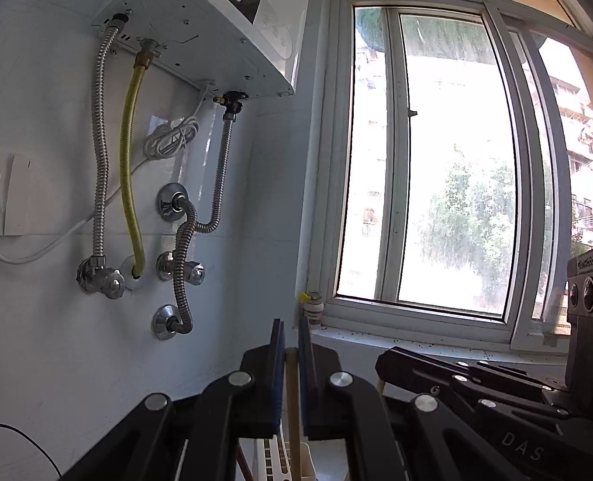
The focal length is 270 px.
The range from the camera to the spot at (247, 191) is 61.1 centimeters.
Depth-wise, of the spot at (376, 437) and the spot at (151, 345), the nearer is the spot at (376, 437).
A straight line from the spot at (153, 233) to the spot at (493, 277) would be 70.5 centimeters long.
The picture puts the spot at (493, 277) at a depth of 50.3 centimeters.
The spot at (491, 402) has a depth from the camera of 7.3 centimeters.
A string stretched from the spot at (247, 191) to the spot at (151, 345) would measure 39.3 centimeters.
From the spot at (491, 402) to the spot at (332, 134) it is 62.3 centimeters.
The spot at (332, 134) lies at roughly 60.7 centimeters from the camera.
